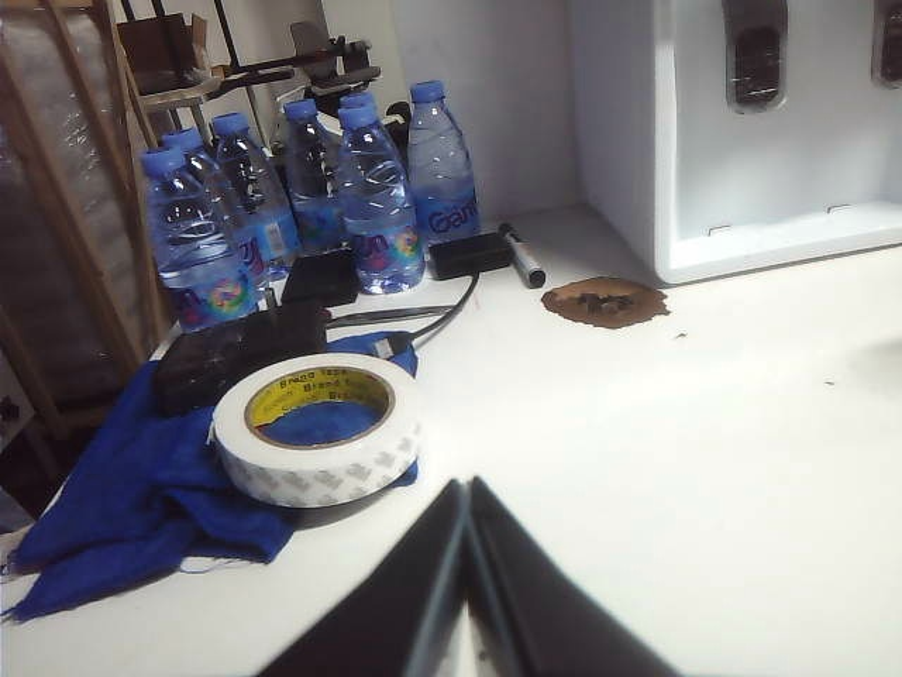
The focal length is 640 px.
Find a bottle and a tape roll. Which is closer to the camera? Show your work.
Bottle: at (202, 268), depth ≈ 53.9 cm
Tape roll: at (296, 476), depth ≈ 33.1 cm
Depths: 33.1 < 53.9
Closer: tape roll
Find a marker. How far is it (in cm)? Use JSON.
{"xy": [527, 267], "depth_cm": 57.9}
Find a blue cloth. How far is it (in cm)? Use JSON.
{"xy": [148, 499], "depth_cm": 37.3}
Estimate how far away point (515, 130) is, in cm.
71.6
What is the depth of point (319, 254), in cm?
69.5
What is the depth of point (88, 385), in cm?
213.2
